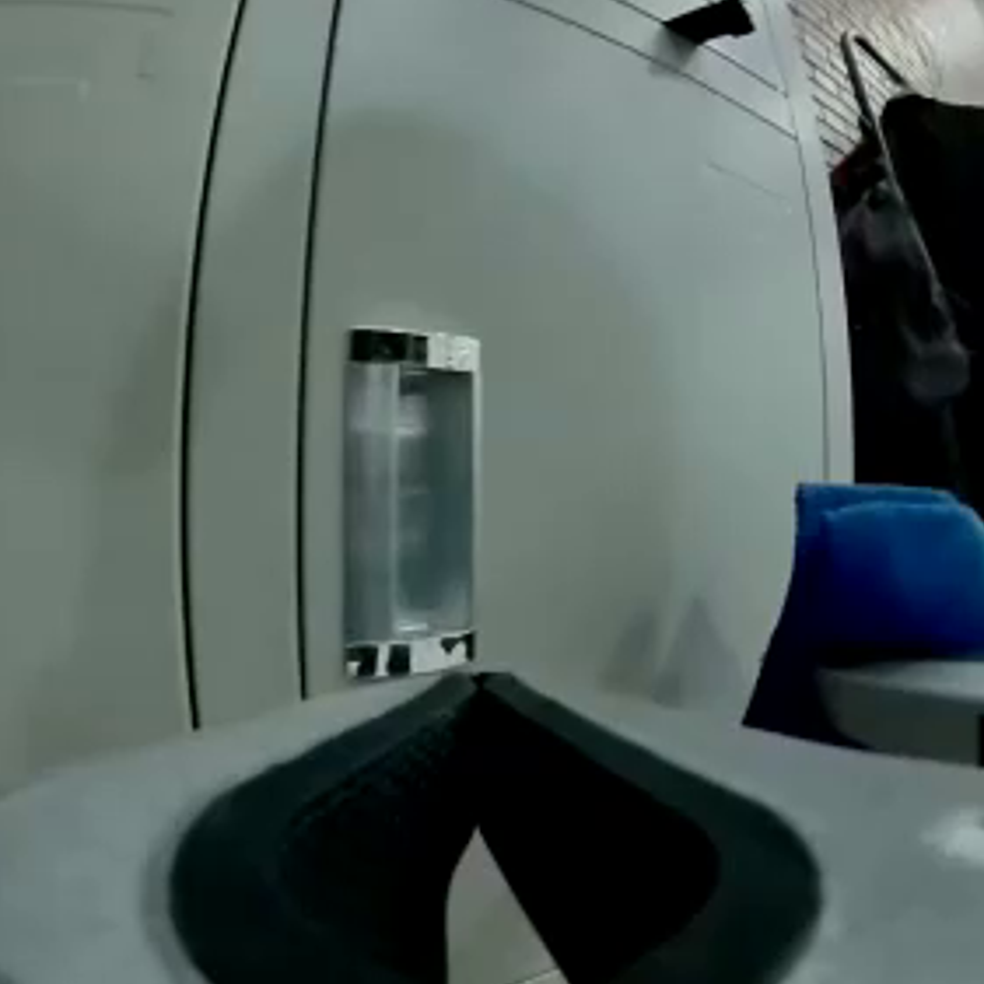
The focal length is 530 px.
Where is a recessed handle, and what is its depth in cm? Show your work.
Pixel: (407, 499)
Edges: (344, 502), (474, 502)
Apparent size = 474 − 344 = 130 px
Real size ≈ 4.1 cm
Distance = focal length × real size ÷ apparent size = 530 × 4.1 ÷ 130 = 16.7 cm
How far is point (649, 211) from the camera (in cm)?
20.6
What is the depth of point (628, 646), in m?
0.194
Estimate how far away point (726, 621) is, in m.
0.218
